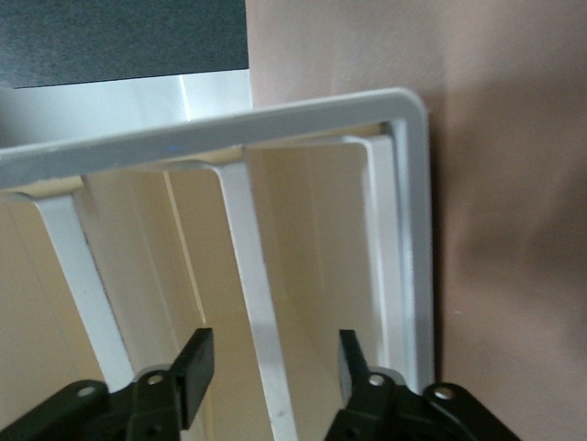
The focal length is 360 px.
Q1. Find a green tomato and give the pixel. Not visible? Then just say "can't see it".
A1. can't see it

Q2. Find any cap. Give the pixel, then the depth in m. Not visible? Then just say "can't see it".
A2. can't see it

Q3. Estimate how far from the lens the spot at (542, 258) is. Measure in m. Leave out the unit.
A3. 0.125

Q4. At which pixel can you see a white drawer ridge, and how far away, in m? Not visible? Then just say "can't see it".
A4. (261, 304), 0.165 meters

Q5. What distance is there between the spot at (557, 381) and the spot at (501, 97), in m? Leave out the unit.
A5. 0.105

